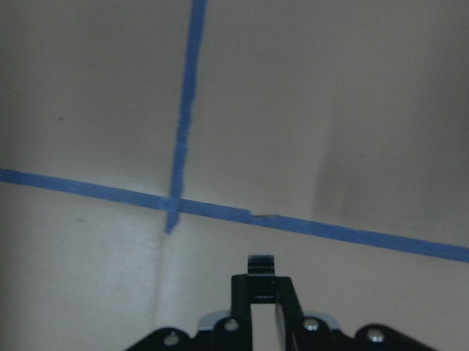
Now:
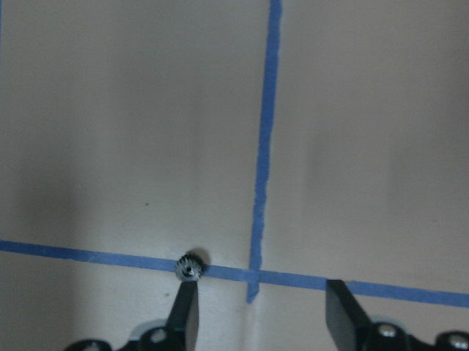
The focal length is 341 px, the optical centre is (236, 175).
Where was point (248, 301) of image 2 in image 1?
[167, 231]
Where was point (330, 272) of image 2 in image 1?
[254, 204]
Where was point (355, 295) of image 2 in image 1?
[278, 230]
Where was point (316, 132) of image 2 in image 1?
[250, 49]
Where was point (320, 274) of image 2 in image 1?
[243, 206]
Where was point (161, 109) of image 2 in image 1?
[81, 11]
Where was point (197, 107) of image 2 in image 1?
[121, 11]
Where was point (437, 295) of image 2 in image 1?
[360, 233]
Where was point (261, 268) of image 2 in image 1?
[183, 196]
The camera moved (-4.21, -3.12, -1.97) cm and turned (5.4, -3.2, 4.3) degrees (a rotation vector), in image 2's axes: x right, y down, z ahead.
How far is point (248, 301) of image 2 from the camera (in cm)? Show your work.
Match in image 1: (167, 231)
Lens distortion: small
Corrected for the turn = (167, 231) rotated by (-5.4, 3.2, -4.3) degrees = (191, 268)
Parallax in x = 191 - 248 = -57 px
Pixels from centre = 191 - 236 = -45 px
Depth = (focal length * move right - pixels from centre * move ahead) / parallax = (341 * (-4.21) - (-45) * (-1.97)) / (-57) = (-1435.61 - 88.65) / (-57) = -1524.26 / (-57) = 26.7 cm
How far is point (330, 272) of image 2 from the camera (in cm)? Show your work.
Match in image 1: (254, 204)
Lens distortion: small
Corrected for the turn = (254, 204) rotated by (-5.4, 3.2, -4.3) degrees = (277, 235)
Parallax in x = 277 - 330 = -53 px
Pixels from centre = 277 - 236 = 41 px
Depth = (focal length * move right - pixels from centre * move ahead) / parallax = (341 * (-4.21) - 41 * (-1.97)) / (-53) = (-1435.61 - (-80.77)) / (-53) = -1354.84 / (-53) = 25.6 cm
